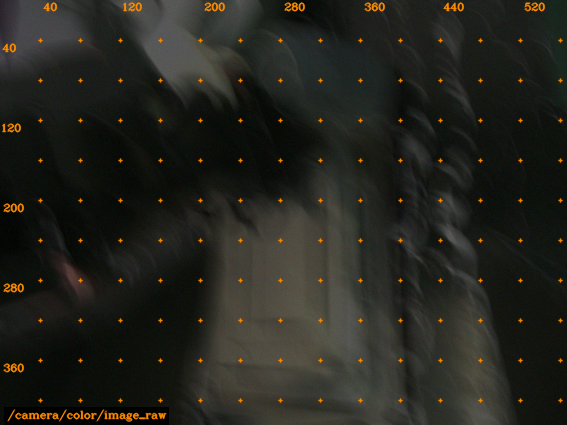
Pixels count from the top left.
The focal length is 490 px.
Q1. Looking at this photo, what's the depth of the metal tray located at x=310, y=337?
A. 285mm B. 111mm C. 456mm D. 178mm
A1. C

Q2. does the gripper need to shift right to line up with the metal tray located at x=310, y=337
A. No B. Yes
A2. A

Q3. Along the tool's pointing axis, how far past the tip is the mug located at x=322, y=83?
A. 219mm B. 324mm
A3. A

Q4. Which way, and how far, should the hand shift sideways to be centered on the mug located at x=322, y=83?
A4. 20mm left

